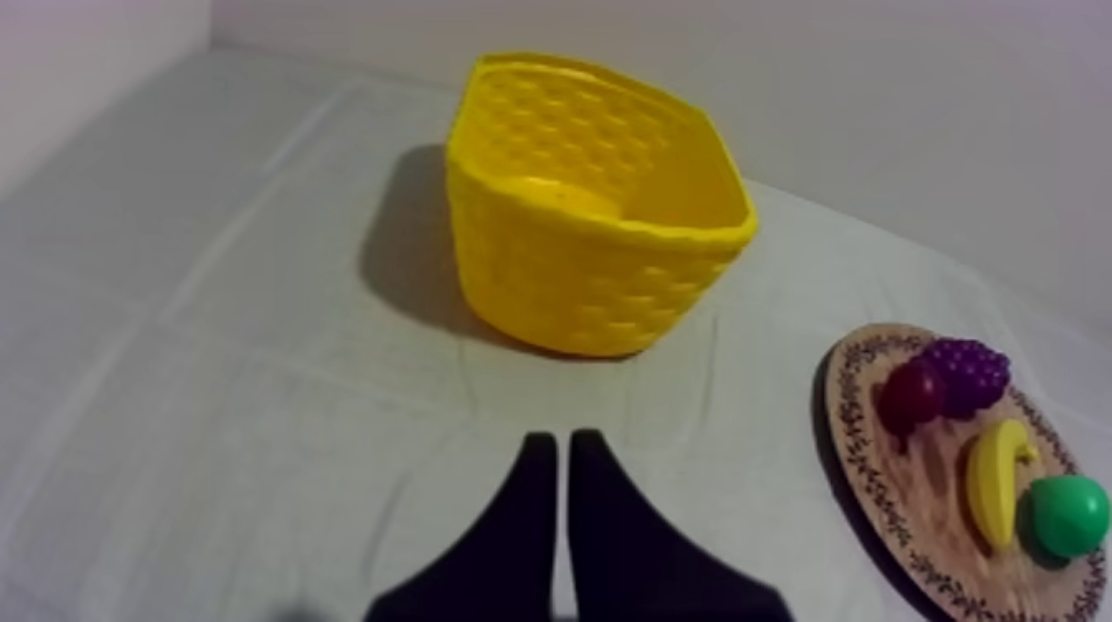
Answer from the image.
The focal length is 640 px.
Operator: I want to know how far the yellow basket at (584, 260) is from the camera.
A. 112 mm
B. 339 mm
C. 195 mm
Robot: B
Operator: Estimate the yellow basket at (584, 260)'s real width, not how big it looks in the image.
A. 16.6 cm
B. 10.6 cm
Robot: A
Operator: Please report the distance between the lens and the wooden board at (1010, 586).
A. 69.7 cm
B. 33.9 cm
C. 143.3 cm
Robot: B
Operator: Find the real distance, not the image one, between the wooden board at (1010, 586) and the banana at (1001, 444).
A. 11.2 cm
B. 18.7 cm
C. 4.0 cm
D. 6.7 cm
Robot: A
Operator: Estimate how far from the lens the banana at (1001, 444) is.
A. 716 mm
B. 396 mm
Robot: B
